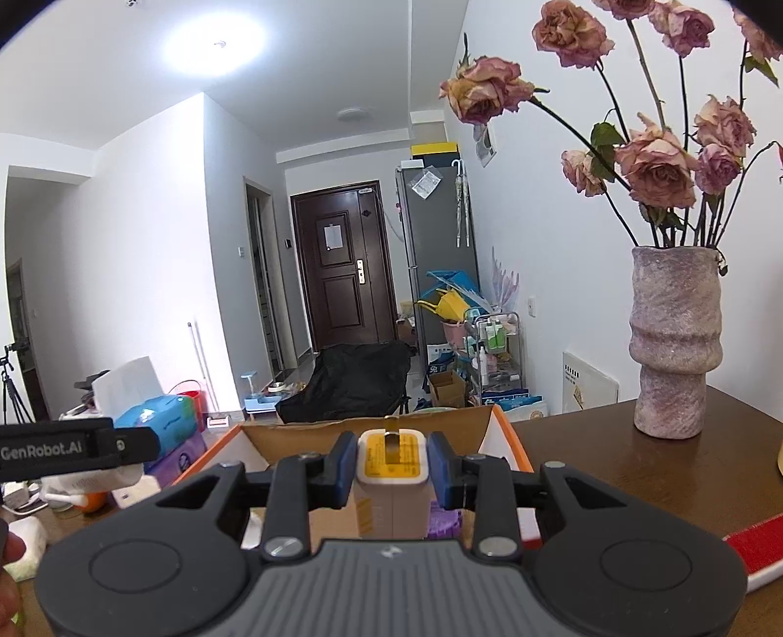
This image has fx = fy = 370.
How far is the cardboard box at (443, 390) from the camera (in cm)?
227.4
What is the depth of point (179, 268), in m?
2.38
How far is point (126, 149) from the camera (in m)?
2.14
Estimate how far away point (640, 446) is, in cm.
36.8
